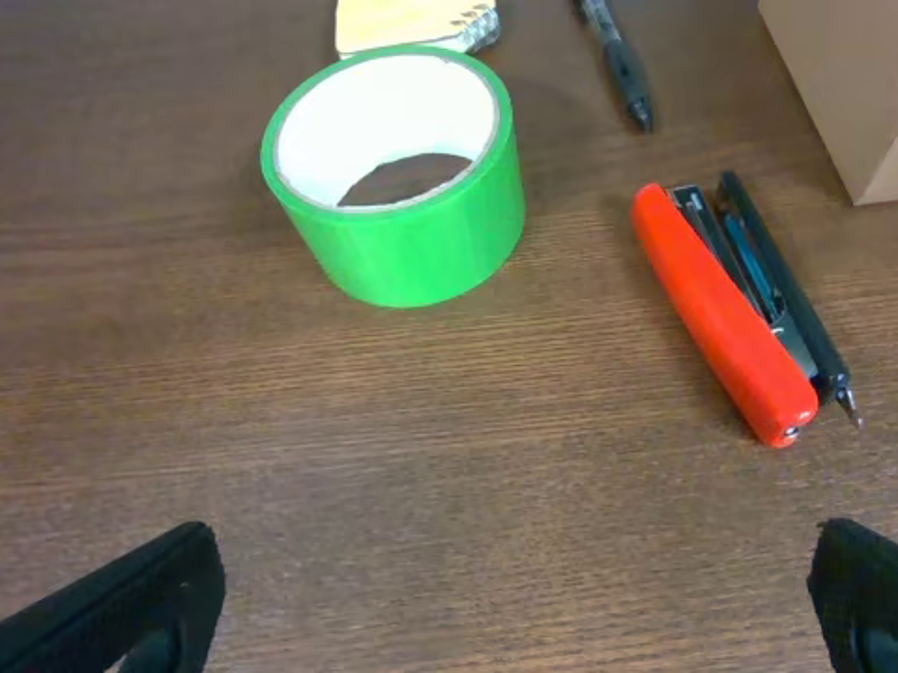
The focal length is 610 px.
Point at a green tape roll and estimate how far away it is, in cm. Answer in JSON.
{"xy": [405, 101], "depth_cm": 24.6}
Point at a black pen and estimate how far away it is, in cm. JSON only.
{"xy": [622, 58], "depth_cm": 28.2}
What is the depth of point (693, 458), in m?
0.19
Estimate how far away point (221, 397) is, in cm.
22.0
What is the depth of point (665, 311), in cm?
22.1
